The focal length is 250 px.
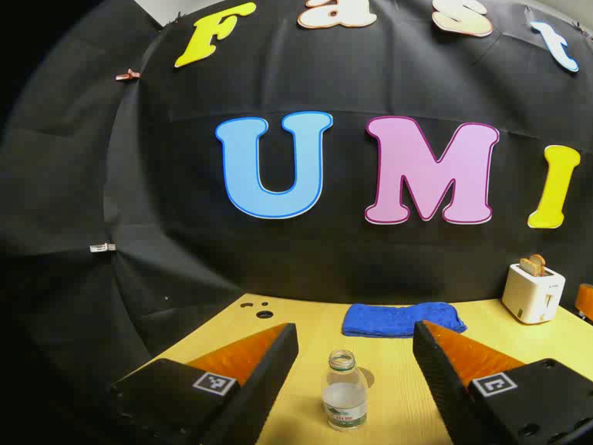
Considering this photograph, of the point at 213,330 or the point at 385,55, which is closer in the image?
the point at 385,55

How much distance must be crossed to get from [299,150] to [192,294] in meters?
0.683

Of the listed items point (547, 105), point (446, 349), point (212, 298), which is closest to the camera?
point (446, 349)

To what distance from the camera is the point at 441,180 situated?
543 millimetres

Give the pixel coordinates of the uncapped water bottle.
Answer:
(345,391)

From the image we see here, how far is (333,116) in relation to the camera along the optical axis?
588 millimetres

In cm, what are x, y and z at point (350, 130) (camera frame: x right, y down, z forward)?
(12.7, -26.5, 58.5)

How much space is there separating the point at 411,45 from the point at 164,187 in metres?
0.921

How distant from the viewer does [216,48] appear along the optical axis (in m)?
0.618

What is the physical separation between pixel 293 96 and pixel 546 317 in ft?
3.341

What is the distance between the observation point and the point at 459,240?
1.903 feet

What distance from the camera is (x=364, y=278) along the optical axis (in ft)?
2.299

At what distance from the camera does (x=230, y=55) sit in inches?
24.11

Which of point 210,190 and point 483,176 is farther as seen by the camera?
point 210,190

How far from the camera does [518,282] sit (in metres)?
0.498

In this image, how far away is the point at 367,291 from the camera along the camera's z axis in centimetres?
71.4

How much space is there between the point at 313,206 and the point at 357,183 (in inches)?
5.35

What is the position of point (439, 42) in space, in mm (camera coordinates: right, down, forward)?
(365, -612, 453)
